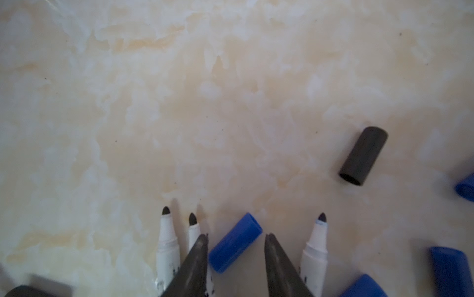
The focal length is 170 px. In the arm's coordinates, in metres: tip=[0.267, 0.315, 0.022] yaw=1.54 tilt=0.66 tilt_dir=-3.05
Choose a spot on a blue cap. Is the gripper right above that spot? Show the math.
Blue cap: at (246, 231)
Where the gripper would land: (234, 241)
Gap right in the picture ≈ 0.007 m
Gap up in the picture ≈ 0.005 m
Picture right, in the arm's axes = (cos(yaw), sin(yaw)) = (cos(1.54), sin(1.54)) = (0.031, 1.000)
Picture up, in the arm's axes = (-sin(yaw), cos(yaw)) = (-1.000, 0.031)
Move = gap right · picture right + gap up · picture up = 0.007 · (0.031, 1.000) + 0.005 · (-1.000, 0.031) = (-0.005, 0.007) m
New position = tip + move = (0.267, 0.315) + (-0.005, 0.007) = (0.262, 0.322) m
Length of the move = √((-0.005)² + 0.007²) = 0.009 m
Lined up (within 0.02 m)? 0.009 < 0.02, so yes
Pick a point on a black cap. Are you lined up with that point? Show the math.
Black cap: at (356, 168)
Where the gripper would land: (234, 241)
Gap right in the picture ≈ 0.074 m
Gap up in the picture ≈ 0.039 m
Picture right, in the arm's axes = (cos(yaw), sin(yaw)) = (cos(1.54), sin(1.54)) = (0.031, 1.000)
Picture up, in the arm's axes = (-sin(yaw), cos(yaw)) = (-1.000, 0.031)
Move = gap right · picture right + gap up · picture up = 0.074 · (0.031, 1.000) + 0.039 · (-1.000, 0.031) = (-0.037, 0.075) m
New position = tip + move = (0.267, 0.315) + (-0.037, 0.075) = (0.230, 0.390) m
Length of the move = √((-0.037)² + 0.075²) = 0.084 m
Lined up (within 0.02 m)? 0.084 ≥ 0.02, so no
